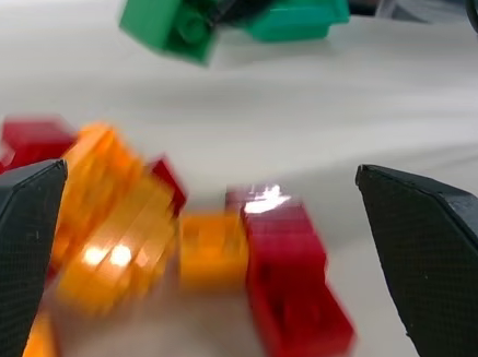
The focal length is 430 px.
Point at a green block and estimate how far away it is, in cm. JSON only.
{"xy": [164, 12], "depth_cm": 20.3}
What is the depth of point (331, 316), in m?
0.179
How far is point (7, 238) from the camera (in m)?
0.069
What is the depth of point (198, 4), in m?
0.211
